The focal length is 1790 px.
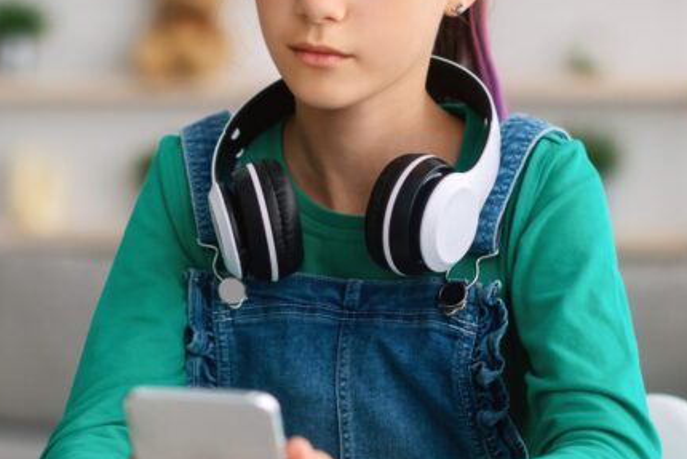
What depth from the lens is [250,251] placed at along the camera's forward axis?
3.83ft

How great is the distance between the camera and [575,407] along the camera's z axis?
3.56ft

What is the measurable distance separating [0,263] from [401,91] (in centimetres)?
303

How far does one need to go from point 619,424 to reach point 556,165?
0.21 metres

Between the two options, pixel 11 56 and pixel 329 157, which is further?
pixel 11 56

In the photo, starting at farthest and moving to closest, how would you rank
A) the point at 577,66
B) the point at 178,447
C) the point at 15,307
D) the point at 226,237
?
1. the point at 577,66
2. the point at 15,307
3. the point at 226,237
4. the point at 178,447

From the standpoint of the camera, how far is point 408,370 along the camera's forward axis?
1177mm

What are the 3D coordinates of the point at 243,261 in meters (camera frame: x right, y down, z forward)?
(-0.07, 0.02, 1.18)

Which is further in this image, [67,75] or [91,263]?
[67,75]

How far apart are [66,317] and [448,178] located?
9.78 ft

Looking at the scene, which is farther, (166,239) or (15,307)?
(15,307)

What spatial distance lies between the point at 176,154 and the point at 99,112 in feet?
12.8

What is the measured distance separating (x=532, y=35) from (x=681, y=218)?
641 millimetres

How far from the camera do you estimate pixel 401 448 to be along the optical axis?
120 centimetres

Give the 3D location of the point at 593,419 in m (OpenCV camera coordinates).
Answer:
(0.15, 0.11, 1.07)

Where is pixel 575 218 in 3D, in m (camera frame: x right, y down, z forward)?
(0.15, -0.01, 1.17)

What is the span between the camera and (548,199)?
1186mm

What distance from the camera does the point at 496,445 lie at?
3.92 feet

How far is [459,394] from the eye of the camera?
46.4 inches

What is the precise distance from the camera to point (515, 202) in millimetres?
1188

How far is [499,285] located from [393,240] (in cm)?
10

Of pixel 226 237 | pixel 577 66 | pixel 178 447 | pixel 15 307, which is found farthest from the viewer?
pixel 577 66

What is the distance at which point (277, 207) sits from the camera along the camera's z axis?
1.15m
